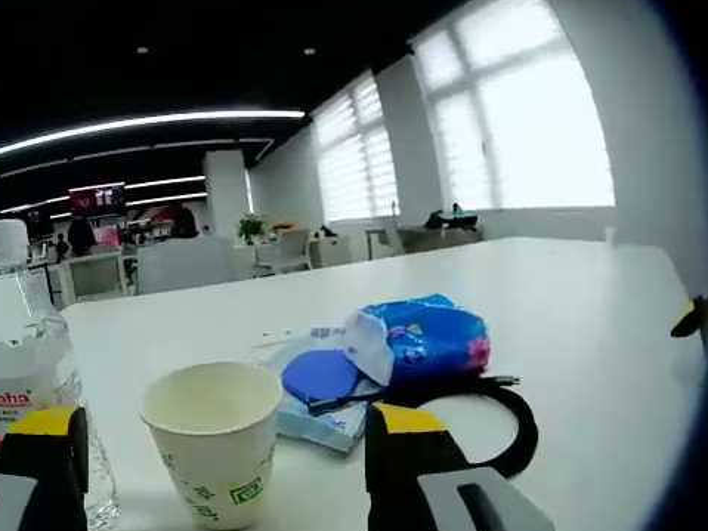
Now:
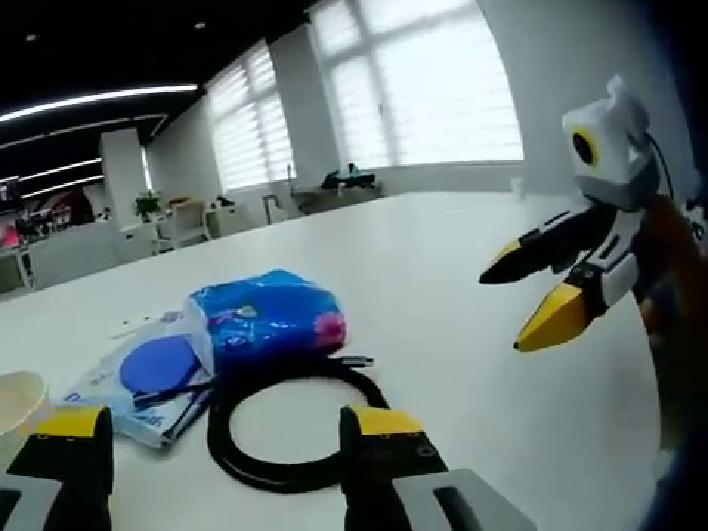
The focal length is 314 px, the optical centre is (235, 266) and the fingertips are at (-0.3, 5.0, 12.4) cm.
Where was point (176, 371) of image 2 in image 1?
[343, 382]
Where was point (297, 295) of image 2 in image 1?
[455, 318]
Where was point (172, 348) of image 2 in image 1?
[331, 360]
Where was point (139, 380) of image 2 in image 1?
[307, 388]
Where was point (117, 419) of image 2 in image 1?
[300, 422]
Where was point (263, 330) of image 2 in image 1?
[432, 347]
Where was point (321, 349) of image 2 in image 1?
[471, 371]
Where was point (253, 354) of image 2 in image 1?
[423, 369]
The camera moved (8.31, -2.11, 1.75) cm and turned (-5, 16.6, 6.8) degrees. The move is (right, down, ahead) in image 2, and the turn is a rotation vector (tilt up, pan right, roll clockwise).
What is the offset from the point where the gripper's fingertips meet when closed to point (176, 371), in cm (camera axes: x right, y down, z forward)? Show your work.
Match in image 1: (343, 382)
Lens distortion: too large to triangulate
Depth by eye ≈ 27.2 cm
Right of the camera ≈ -5.3 cm
Down from the camera ≈ 9.7 cm
Offset = (right, down, depth) - fingertips = (-5.3, 9.7, 27.2) - (-0.3, 5.0, 12.4) = (-5.0, 4.7, 14.8) cm
Between the fingers? no
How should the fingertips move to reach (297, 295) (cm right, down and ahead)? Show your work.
Match in image 1: (455, 318)
Lens distortion: too large to triangulate
Depth by eye ≈ 28.8 cm
Right of the camera ≈ 5.9 cm
Down from the camera ≈ 2.7 cm
Offset = (right, down, depth) - fingertips = (5.9, 2.7, 28.8) - (-0.3, 5.0, 12.4) = (6.2, -2.3, 16.4) cm
Between the fingers? no
